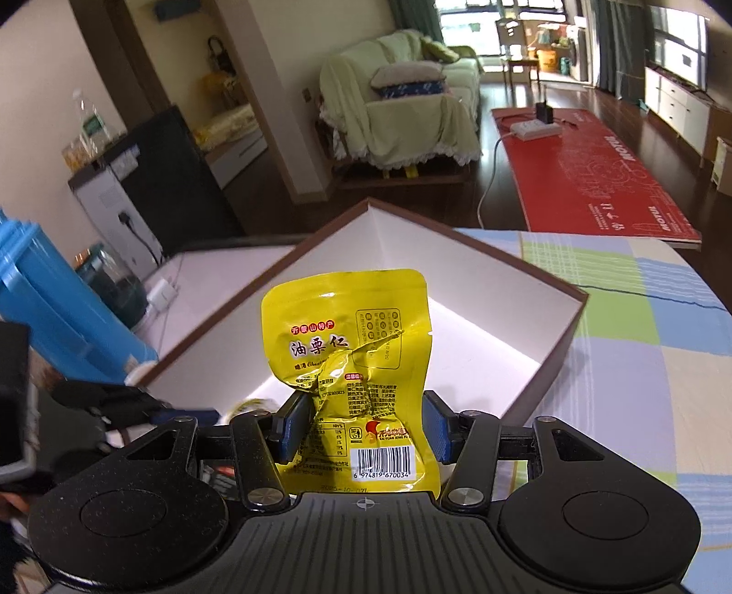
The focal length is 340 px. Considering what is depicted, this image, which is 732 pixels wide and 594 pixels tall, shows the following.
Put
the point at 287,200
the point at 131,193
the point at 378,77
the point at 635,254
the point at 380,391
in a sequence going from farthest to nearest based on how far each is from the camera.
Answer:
the point at 287,200
the point at 378,77
the point at 131,193
the point at 635,254
the point at 380,391

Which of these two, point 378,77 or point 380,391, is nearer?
point 380,391

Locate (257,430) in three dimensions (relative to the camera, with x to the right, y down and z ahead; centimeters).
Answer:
(-2.9, 3.1, 8.6)

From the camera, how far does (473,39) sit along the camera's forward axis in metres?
3.179

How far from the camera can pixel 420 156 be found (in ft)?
5.938

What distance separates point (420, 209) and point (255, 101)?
3.917 feet

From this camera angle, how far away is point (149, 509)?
45mm

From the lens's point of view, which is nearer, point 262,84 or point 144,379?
point 144,379

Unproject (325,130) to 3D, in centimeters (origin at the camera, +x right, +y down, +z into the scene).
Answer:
(-24.9, -114.1, 187.9)

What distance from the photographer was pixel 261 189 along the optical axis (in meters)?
2.583

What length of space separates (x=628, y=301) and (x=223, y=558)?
440 millimetres

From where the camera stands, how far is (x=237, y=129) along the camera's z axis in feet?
9.594

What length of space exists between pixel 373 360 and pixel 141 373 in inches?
13.18

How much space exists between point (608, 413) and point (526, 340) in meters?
0.113

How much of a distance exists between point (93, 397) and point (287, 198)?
2.332 metres

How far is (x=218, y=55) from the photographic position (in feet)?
11.204

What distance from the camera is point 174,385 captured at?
11.55 inches

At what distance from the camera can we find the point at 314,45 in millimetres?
1709

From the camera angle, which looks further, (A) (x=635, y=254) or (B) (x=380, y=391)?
(A) (x=635, y=254)

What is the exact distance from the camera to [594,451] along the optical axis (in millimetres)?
66

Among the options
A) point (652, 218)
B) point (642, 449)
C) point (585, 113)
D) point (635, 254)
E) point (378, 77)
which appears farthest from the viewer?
point (378, 77)

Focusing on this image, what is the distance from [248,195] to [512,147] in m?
2.326

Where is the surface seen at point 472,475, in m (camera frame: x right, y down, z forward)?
(0.022, 0.034, 0.064)
